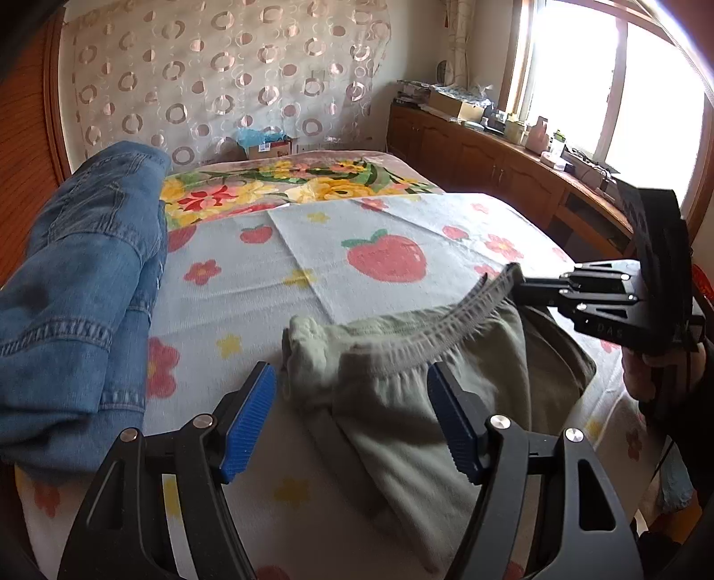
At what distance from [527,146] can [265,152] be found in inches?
63.43

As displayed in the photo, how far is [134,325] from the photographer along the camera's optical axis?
136 millimetres

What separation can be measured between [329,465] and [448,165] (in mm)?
1860

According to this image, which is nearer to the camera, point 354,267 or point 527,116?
point 354,267

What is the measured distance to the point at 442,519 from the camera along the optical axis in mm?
96

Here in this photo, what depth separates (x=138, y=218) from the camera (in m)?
0.14

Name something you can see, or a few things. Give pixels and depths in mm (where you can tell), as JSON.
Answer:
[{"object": "circle-patterned curtain", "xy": [223, 80], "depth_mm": 1170}, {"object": "bright window", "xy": [602, 76]}]

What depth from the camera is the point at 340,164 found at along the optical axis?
3.813ft

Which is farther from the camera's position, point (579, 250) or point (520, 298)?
point (579, 250)

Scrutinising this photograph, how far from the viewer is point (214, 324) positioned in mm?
184

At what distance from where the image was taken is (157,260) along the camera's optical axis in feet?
0.61

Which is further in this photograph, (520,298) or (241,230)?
(241,230)

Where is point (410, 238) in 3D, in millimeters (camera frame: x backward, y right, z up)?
(-284, 64, 68)

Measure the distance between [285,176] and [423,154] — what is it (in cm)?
119.2

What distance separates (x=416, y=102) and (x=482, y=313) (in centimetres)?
209.7

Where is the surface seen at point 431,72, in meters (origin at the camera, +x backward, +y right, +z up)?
(-1.618, 0.672, 1.898)

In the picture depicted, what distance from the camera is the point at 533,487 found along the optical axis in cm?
10.8

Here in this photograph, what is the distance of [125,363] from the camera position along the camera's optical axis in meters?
0.12
